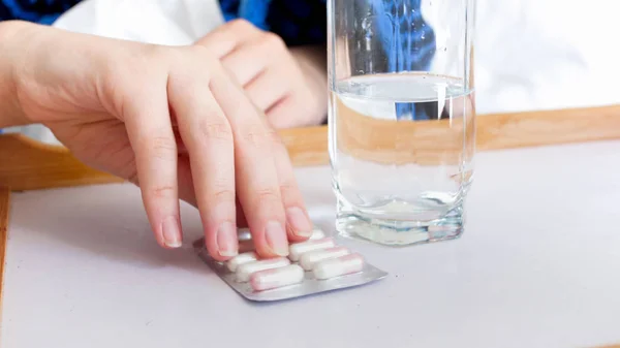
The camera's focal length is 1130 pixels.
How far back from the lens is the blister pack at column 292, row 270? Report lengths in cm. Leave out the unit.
47.5
